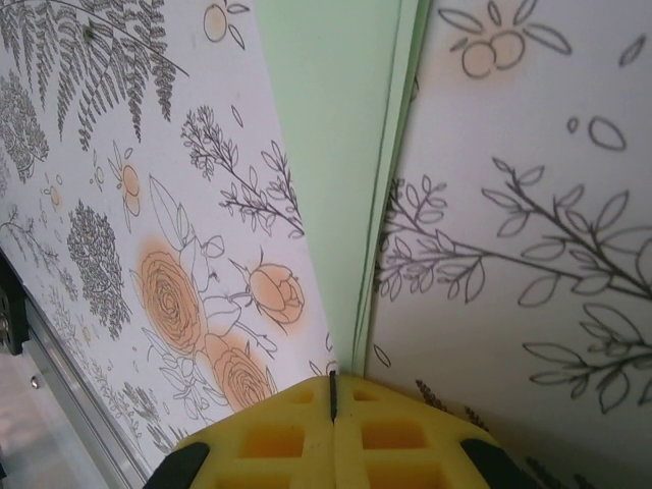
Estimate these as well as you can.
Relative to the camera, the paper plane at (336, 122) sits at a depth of 0.08 m.
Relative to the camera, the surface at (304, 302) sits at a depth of 0.09 m.
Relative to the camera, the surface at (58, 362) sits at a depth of 0.26 m.
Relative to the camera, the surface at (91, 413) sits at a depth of 0.24 m.
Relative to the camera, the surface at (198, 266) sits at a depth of 0.12 m.
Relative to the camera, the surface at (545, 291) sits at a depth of 0.06 m.
